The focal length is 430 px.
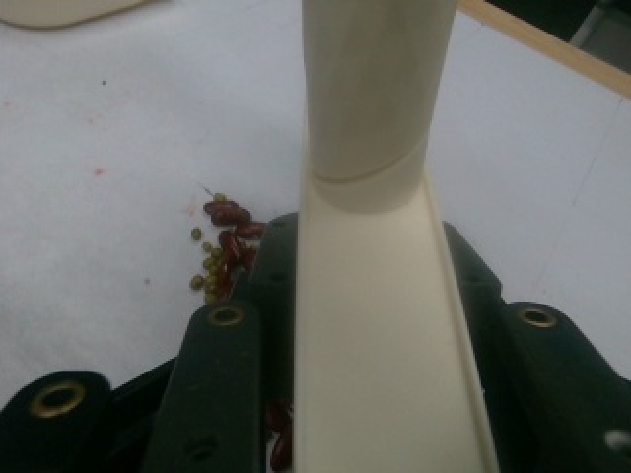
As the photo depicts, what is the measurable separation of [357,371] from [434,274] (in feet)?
0.081

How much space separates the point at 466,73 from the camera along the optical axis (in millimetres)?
292

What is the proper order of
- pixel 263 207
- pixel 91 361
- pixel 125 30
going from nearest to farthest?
1. pixel 91 361
2. pixel 263 207
3. pixel 125 30

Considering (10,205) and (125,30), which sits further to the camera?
(125,30)

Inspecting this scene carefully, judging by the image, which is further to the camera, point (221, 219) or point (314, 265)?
point (221, 219)

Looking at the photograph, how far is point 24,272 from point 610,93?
15.03 inches

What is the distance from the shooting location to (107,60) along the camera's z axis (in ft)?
0.754

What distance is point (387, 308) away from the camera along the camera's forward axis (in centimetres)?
7.7

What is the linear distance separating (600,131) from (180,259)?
28.0cm

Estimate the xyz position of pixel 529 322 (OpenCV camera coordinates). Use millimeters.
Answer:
(35, 14, 70)

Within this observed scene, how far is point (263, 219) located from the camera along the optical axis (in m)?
0.185

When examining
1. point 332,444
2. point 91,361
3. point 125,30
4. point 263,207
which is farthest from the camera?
point 125,30

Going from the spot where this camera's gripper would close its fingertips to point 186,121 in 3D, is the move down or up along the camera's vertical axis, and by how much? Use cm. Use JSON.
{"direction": "up", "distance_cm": 6.4}

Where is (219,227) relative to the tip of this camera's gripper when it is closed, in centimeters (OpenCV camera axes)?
(-5.0, -1.0, 6.6)

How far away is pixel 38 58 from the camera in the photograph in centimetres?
22.0

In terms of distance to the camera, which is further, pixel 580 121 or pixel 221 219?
pixel 580 121

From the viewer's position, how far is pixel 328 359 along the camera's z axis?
0.071m

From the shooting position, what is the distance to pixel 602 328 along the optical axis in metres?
0.185

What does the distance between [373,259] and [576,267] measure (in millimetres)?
166

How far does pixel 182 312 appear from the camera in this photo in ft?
0.505

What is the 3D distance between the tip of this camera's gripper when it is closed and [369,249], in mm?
27

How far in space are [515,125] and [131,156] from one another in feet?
0.734

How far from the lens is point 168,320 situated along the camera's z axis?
0.151 metres

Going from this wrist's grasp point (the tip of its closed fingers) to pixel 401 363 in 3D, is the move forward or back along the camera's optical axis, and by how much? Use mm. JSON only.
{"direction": "back", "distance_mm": 43}

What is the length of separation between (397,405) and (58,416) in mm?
47

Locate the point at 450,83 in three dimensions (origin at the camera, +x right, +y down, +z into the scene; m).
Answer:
(0.089, -0.101, 0.280)

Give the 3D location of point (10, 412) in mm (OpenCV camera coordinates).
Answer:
(-40, 23, 56)
